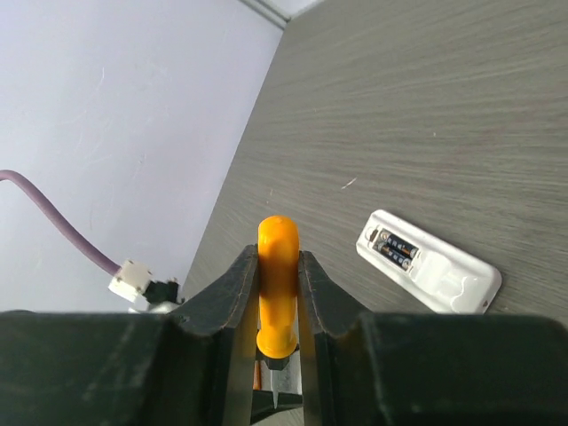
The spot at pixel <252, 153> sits 68.6 cm from the camera.
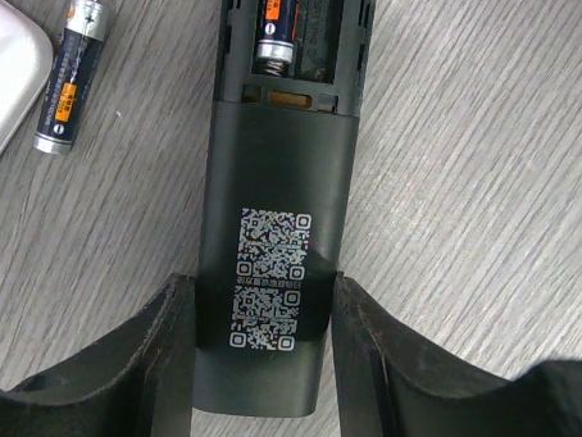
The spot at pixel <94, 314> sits 15.4 cm from the camera.
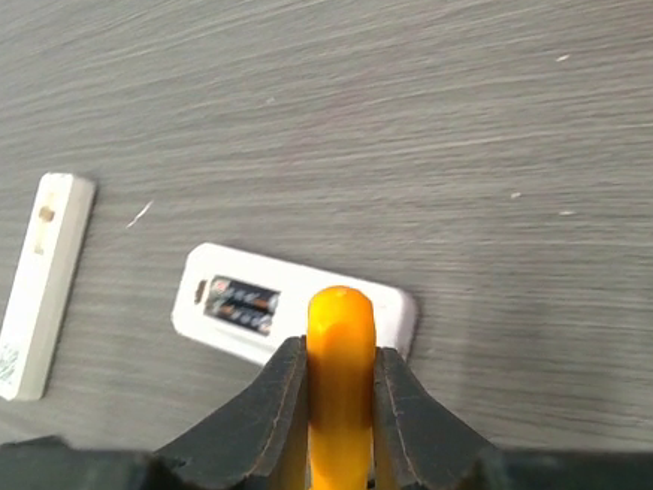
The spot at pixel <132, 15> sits 42.9 cm from the camera.
